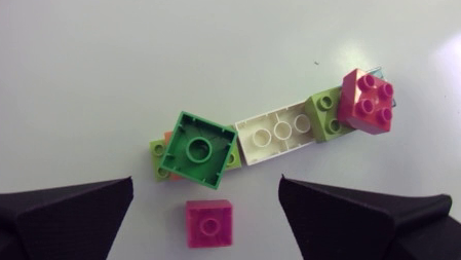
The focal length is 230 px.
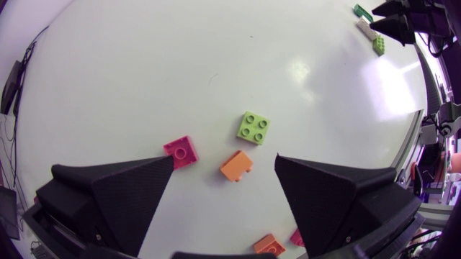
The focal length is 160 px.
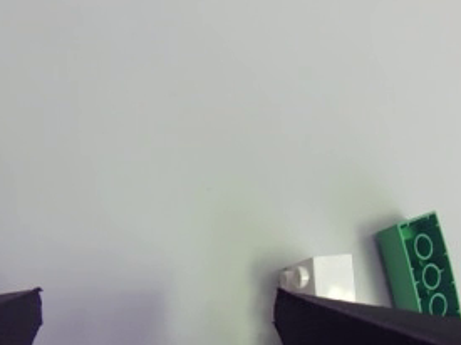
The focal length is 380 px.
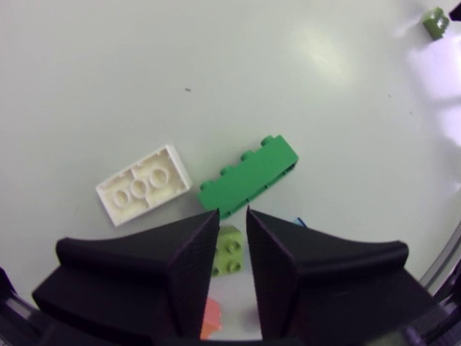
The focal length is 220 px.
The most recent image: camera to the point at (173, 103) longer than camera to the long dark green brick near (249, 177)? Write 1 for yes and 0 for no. 1
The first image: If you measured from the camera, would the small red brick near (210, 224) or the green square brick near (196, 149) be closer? The green square brick is the nearer one.
